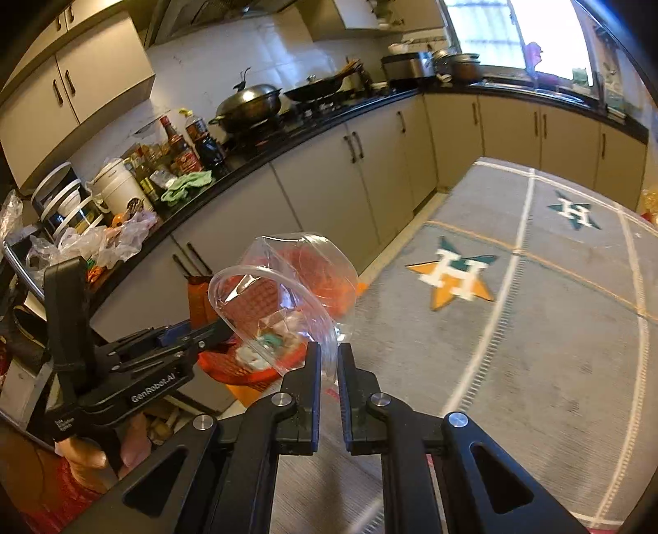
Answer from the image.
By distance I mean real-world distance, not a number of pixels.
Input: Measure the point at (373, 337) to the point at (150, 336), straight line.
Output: 0.207 metres
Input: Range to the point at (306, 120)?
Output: 0.897 metres
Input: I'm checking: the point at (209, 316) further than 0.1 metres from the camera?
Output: yes
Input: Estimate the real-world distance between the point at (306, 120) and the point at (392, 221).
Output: 0.725 metres
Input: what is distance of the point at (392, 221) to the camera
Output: 1.348 metres
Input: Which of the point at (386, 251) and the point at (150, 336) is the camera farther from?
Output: the point at (386, 251)
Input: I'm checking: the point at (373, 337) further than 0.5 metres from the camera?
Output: no
